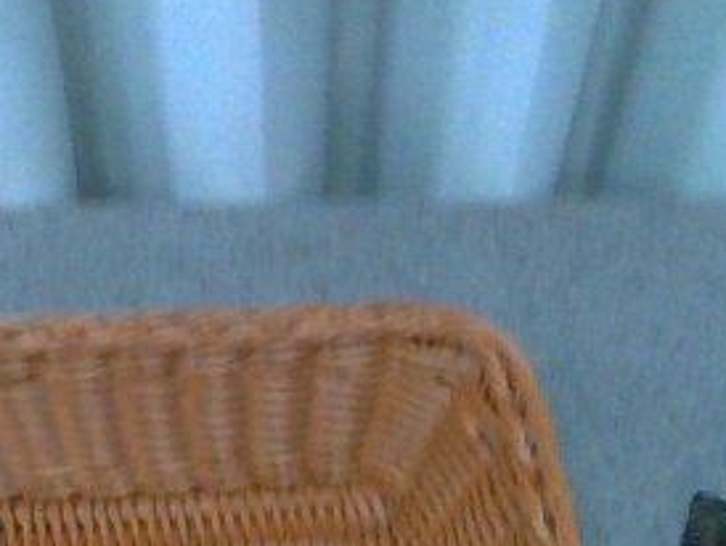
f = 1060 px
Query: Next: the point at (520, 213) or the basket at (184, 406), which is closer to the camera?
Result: The basket at (184, 406)
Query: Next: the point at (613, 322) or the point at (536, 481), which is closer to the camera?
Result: The point at (536, 481)
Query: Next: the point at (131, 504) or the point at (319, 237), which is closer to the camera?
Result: The point at (131, 504)
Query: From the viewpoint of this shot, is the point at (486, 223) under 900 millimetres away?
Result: Yes
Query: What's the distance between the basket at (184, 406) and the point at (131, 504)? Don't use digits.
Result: Forty-two millimetres
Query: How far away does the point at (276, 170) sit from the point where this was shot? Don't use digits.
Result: Four hundred seventy-nine millimetres
